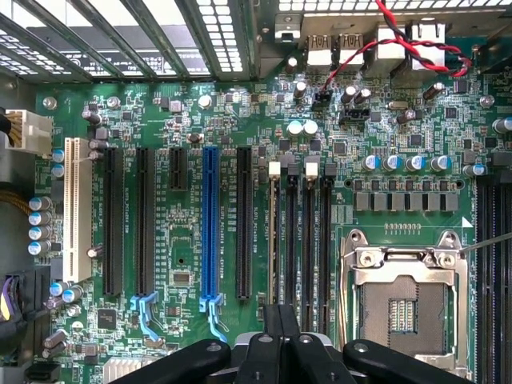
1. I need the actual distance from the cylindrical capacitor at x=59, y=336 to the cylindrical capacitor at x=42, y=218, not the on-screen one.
Somewhere around 75mm.
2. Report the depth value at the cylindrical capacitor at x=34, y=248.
About 191mm.
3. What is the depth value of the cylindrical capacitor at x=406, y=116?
Depth: 181mm.
